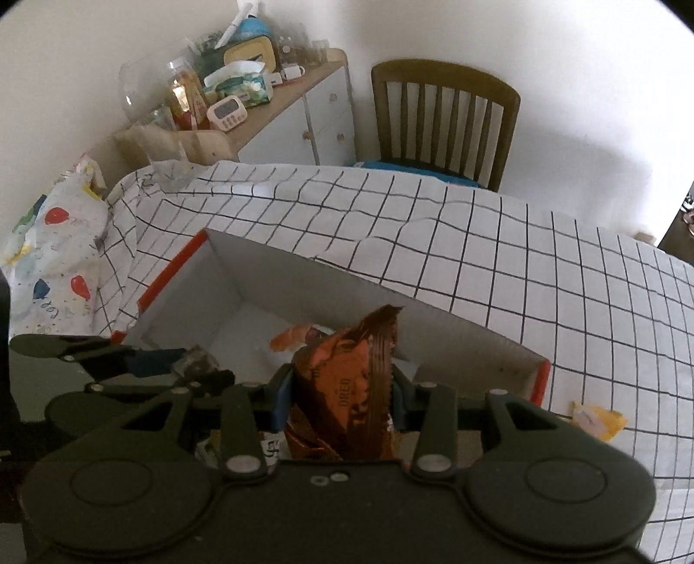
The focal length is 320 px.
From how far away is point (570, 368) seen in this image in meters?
0.24

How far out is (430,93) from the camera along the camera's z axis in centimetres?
79.0

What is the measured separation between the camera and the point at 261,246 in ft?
0.74

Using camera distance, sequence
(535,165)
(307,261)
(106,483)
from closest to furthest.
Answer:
(106,483) → (307,261) → (535,165)

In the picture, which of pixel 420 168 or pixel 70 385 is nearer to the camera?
pixel 70 385

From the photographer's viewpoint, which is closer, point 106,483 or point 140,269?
point 106,483

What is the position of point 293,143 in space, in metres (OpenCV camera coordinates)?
(-0.107, -0.344, 0.670)

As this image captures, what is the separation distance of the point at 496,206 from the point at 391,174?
0.15m

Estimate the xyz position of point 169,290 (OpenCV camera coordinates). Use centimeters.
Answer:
(-13.6, -0.4, 23.2)

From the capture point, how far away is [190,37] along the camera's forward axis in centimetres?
59.7

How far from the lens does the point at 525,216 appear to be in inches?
13.83

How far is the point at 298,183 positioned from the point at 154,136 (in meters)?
0.28

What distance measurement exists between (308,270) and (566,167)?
3.384 feet

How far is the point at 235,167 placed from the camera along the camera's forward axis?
48.5 cm

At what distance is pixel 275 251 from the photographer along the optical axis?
0.726 ft

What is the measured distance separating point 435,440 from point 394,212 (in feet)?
1.13

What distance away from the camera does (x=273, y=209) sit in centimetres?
40.7

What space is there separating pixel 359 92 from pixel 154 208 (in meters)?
0.77

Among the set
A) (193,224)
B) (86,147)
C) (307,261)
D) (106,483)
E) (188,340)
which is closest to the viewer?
(106,483)

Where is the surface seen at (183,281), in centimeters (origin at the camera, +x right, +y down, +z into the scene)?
(-12.9, -1.1, 24.3)

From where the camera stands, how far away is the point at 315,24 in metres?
0.72

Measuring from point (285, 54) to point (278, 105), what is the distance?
303 millimetres

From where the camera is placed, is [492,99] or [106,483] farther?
[492,99]
